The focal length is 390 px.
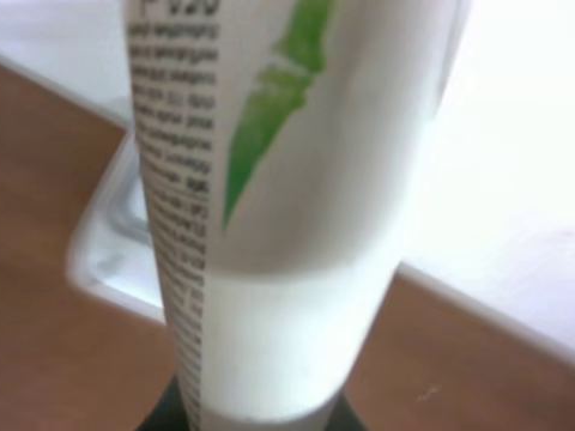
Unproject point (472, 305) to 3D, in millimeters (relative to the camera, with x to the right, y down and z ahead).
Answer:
(174, 86, 388)

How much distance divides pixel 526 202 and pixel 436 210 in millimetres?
58

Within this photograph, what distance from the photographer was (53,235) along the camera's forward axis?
27.4cm

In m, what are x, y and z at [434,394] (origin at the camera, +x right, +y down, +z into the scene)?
(0.118, 0.146, 0.330)

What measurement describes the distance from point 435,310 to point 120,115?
34.2 cm

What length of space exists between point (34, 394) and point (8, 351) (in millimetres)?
32

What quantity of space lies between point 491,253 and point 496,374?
0.378ft

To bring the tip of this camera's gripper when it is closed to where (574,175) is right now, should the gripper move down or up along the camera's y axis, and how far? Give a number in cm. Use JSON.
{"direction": "up", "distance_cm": 5.9}

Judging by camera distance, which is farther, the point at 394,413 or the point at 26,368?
the point at 394,413

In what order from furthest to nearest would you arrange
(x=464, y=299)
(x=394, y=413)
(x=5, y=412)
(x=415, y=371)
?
(x=464, y=299), (x=415, y=371), (x=394, y=413), (x=5, y=412)

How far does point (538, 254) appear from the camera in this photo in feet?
1.036

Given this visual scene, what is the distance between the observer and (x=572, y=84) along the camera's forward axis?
0.704 feet

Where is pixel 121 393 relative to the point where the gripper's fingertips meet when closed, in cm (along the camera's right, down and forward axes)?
(-9.8, 8.2, 14.9)

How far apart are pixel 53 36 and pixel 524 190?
14.76 inches

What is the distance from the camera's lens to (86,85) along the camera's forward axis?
13.05 inches

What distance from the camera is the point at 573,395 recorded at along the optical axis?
1.250ft

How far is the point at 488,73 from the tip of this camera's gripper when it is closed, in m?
0.207

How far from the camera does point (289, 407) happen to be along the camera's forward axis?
6.1 centimetres

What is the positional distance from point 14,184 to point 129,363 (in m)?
0.166

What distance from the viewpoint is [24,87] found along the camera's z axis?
12.77 inches

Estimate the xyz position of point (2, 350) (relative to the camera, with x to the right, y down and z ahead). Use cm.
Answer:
(-18.2, 8.6, 22.9)

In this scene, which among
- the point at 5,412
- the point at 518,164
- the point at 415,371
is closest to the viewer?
the point at 5,412

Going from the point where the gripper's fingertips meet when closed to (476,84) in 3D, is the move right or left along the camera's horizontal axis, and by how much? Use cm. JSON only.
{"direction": "right", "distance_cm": 11.5}

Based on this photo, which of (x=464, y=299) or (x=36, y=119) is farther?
(x=464, y=299)

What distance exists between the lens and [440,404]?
0.327 metres

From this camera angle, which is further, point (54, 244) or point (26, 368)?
point (54, 244)

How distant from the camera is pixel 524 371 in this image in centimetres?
37.4
